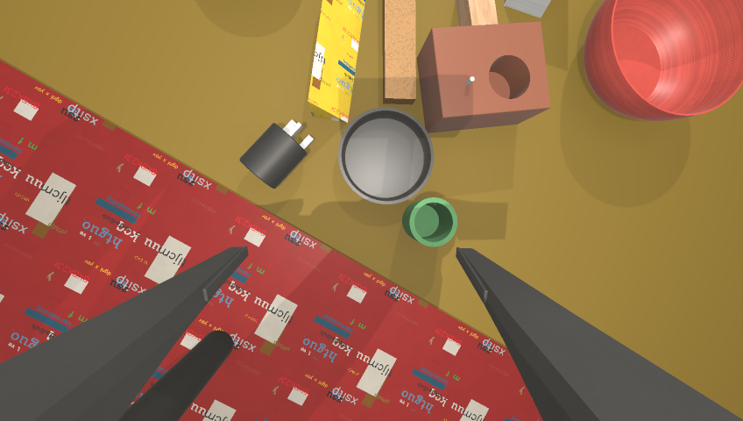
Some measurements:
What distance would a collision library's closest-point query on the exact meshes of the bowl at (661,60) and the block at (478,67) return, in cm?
6.1
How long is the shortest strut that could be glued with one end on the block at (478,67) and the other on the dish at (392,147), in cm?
0.4
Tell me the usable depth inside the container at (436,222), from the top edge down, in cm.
3.5
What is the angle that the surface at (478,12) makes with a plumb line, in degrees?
90
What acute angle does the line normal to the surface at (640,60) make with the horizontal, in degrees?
90
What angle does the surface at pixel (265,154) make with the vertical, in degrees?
88
